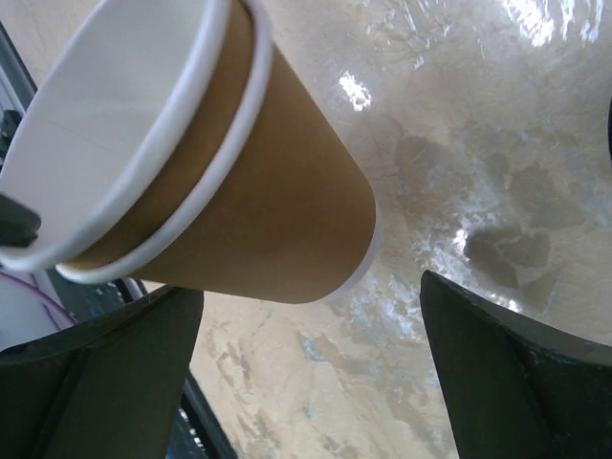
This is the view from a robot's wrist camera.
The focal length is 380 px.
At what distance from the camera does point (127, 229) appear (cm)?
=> Approx. 7.1 cm
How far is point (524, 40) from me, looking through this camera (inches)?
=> Approx. 5.6 in
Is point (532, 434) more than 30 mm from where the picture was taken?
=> Yes
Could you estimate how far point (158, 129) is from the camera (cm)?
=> Approx. 6.3 cm
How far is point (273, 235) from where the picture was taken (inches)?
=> Approx. 3.9 in
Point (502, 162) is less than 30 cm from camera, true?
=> Yes
